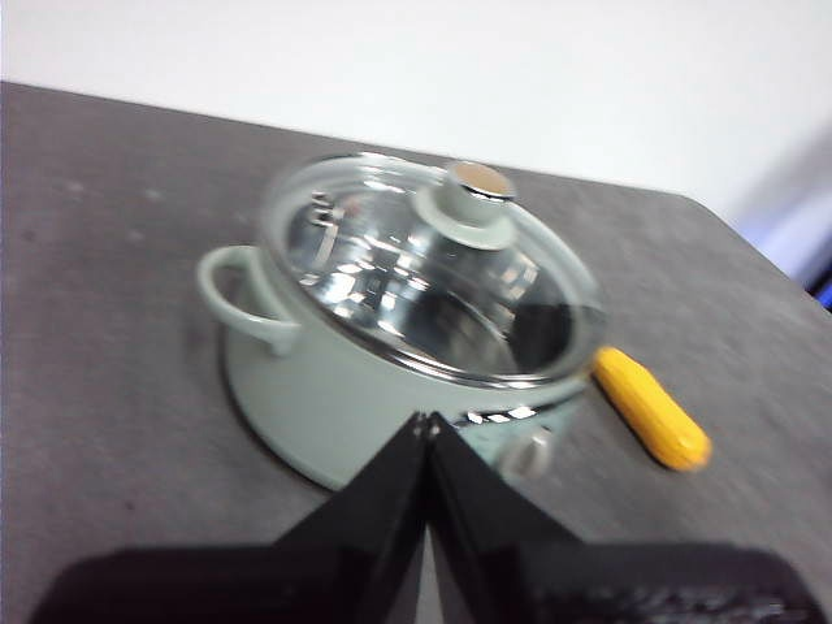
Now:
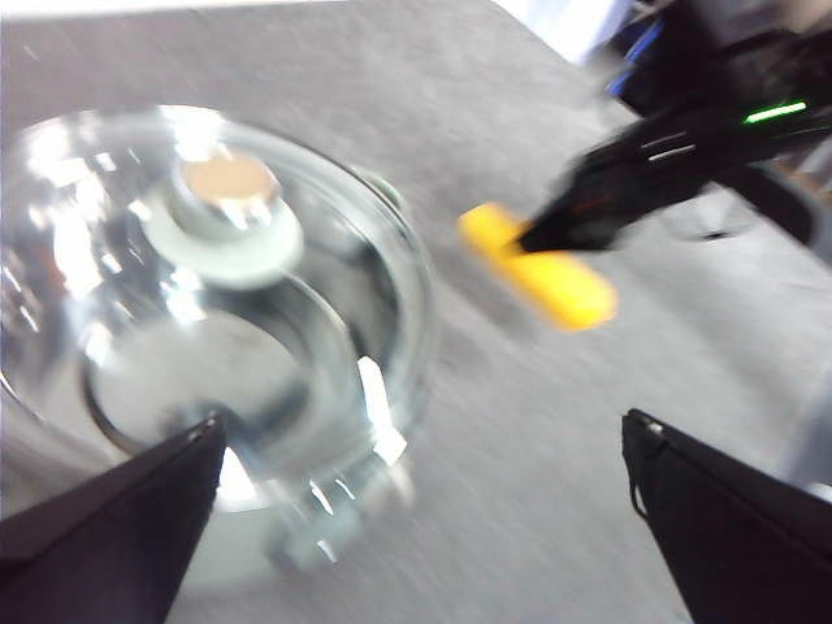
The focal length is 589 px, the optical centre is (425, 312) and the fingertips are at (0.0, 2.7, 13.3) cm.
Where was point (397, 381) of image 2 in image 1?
[555, 372]
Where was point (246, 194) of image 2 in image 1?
[489, 190]
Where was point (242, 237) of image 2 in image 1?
[476, 216]
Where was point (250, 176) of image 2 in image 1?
[494, 183]
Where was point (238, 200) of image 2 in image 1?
[483, 190]
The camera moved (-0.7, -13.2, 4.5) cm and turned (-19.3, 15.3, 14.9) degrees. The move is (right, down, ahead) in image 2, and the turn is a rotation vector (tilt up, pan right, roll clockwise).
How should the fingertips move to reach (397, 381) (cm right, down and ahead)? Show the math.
Match in image 1: (555, 372)
Lens distortion: small
Corrected for the turn = (555, 372) rotated by (19.3, -15.3, -14.9) degrees = (382, 157)
Shift in y = 157 − 381 = -224 px
Pixels from centre = 157 − 312 = -155 px
Depth = (focal length × move down − pixels from centre × move ahead) / shift = (589 × (-13.2) − (-155) × 4.5) / (-224) = (-7774.8 − (-697.5)) / (-224) = -7077.3 / (-224) = 31.6 cm
Right of the camera = (x − centre x) × depth / focal length = (397 − 425) × 31.6 / 589 = -1.5 cm
Down from the camera = (y − centre y) × depth / focal length = (381 − 312) × 31.6 / 589 = 3.7 cm
From the fingertips = (right, down, depth) − fingertips = (-1.5, 3.7, 31.6) − (0.0, 2.7, 13.3) = (-1.5, 1.0, 18.3) cm
Would the fingertips close on that exact spot? no
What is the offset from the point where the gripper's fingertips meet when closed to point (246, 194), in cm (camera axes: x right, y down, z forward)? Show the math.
Match in image 1: (489, 190)
Lens distortion: small
Corrected for the turn = (489, 190) rotated by (19.3, -15.3, -14.9) degrees = (260, -37)
Shift in y = -37 − 194 = -231 px
Pixels from centre = -37 − 312 = -349 px
Depth = (focal length × move down − pixels from centre × move ahead) / shift = (589 × (-13.2) − (-349) × 4.5) / (-231) = (-7774.8 − (-1570.5)) / (-231) = -6204.3 / (-231) = 26.9 cm
Right of the camera = (x − centre x) × depth / focal length = (246 − 425) × 26.9 / 589 = -8.2 cm
Down from the camera = (y − centre y) × depth / focal length = (194 − 312) × 26.9 / 589 = -5.4 cm
From the fingertips = (right, down, depth) − fingertips = (-8.2, -5.4, 26.9) − (0.0, 2.7, 13.3) = (-8.2, -8.1, 13.6) cm
Would the fingertips close on that exact spot? no
